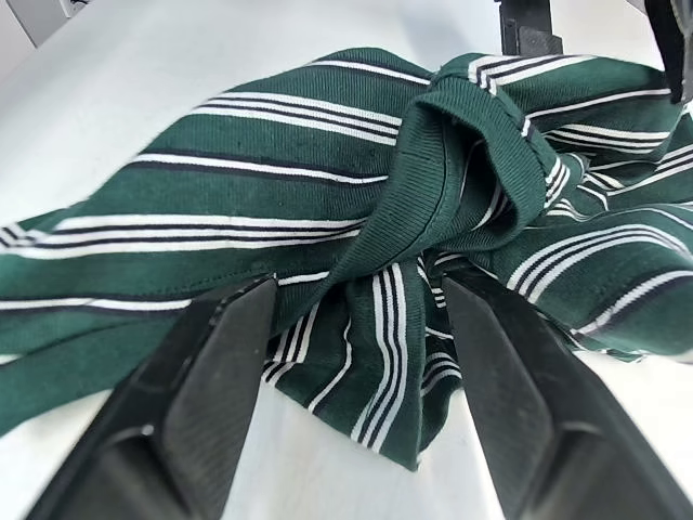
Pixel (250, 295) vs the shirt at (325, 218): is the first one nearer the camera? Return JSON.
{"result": true}
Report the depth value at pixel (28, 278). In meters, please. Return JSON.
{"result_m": 0.089}
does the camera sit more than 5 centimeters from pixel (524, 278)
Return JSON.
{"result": true}
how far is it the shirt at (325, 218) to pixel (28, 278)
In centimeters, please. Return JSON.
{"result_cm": 8.5}
